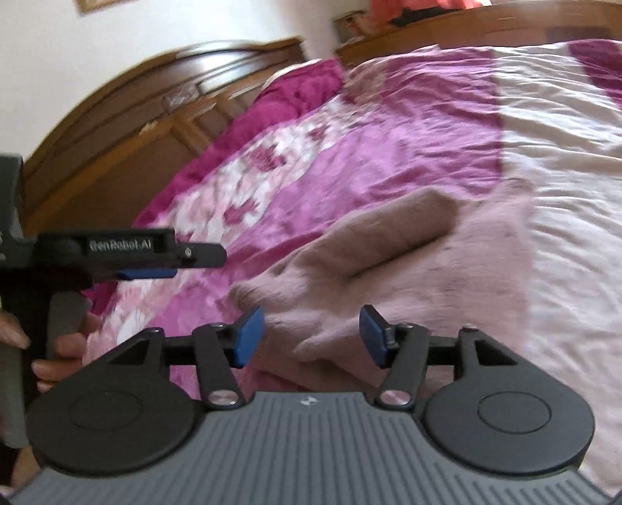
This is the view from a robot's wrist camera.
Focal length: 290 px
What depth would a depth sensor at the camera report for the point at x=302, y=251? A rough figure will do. 25 cm
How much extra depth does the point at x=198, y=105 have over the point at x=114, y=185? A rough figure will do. 27 cm
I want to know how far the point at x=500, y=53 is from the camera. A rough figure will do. 64 cm
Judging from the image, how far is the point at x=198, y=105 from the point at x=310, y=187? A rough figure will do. 89 cm
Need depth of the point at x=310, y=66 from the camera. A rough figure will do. 115 cm
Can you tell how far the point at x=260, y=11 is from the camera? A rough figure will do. 147 cm
